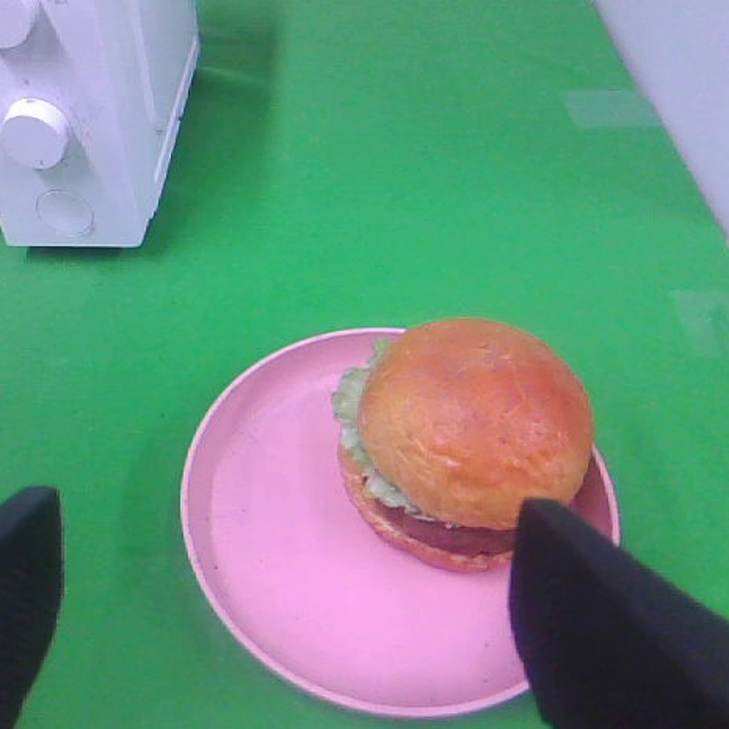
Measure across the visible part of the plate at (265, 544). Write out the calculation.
True size ≈ 19.0 cm
Edge pixels: (257, 363), (418, 717)
Size in pixels = √((418 - 257)² + (717 - 363)²) = 389 px
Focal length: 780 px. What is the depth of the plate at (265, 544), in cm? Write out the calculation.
Distance = focal length · true size / size in pixels = 780 · 19.0 / 389 = 38.1 cm
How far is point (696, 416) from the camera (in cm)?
43.0
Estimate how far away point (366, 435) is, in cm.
34.5
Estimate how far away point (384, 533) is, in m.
0.368
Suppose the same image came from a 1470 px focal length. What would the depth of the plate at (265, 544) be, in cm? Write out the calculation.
Distance = focal length · true size / size in pixels = 1470 · 19.0 / 389 = 71.8 cm
